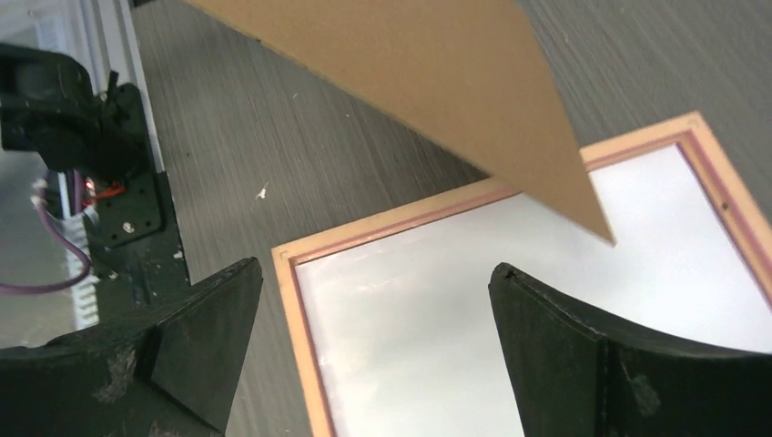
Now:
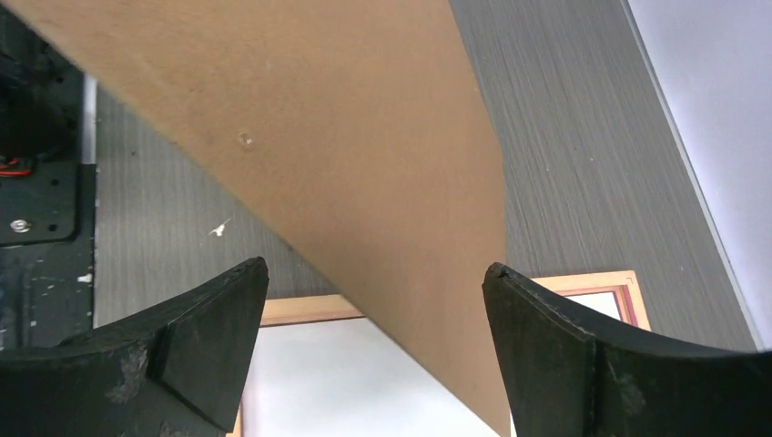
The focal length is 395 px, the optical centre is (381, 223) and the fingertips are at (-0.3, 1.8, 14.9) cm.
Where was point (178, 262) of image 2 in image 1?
[238, 227]
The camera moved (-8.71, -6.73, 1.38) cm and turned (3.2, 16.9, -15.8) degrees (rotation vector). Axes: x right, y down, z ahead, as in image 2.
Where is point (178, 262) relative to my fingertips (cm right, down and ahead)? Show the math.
Match in image 1: (238, 227)
Lens distortion: small
Without the rotation = (238, 227) rotated by (-3.2, -16.9, 15.8) degrees = (89, 188)
Parallax in x = 89 - 178 = -89 px
Pixels from centre = 89 - 381 = -292 px
Depth = (focal length · move right - pixels from centre · move ahead) / parallax = (395 · (-8.71) - (-292) · 1.38) / (-89) = (-3440.45 - (-402.96)) / (-89) = -3037.49 / (-89) = 34.1 cm
Right of the camera = (x - centre x) · depth / focal length = (178 - 381) · 34.1 / 395 = -17.5 cm
Down from the camera = (y - centre y) · depth / focal length = (262 - 223) · 34.1 / 395 = 3.4 cm
From the fingertips = (right, down, depth) - fingertips = (-17.5, 3.4, 34.1) - (-0.3, 1.8, 14.9) = (-17.2, 1.6, 19.2) cm
Between the fingers? no
